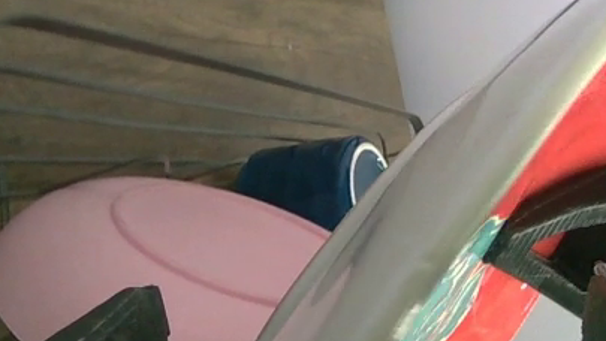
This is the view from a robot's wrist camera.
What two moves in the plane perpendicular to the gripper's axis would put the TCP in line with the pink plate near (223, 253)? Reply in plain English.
Move the gripper 6.1 cm to the left and 8.3 cm down.

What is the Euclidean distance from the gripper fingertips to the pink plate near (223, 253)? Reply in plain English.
Roughly 15.8 cm.

